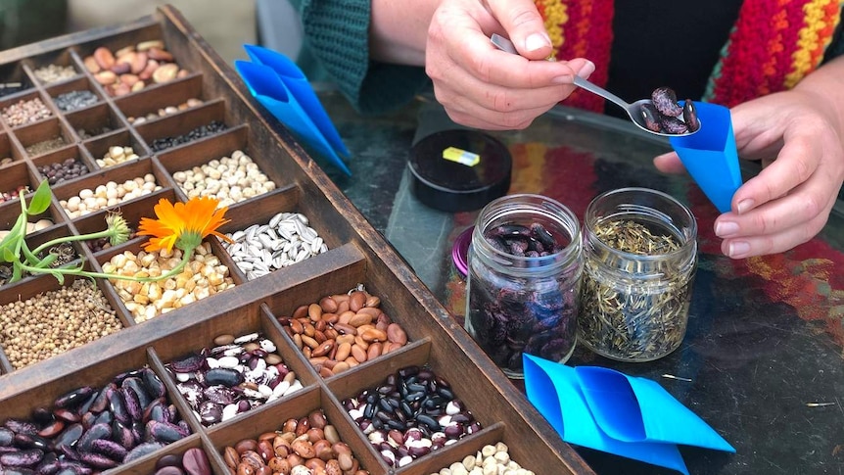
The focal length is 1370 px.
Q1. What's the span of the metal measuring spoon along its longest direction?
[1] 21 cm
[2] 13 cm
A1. 2

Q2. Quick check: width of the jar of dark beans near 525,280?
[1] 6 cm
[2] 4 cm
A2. 1

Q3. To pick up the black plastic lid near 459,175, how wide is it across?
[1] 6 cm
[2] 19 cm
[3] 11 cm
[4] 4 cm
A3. 1

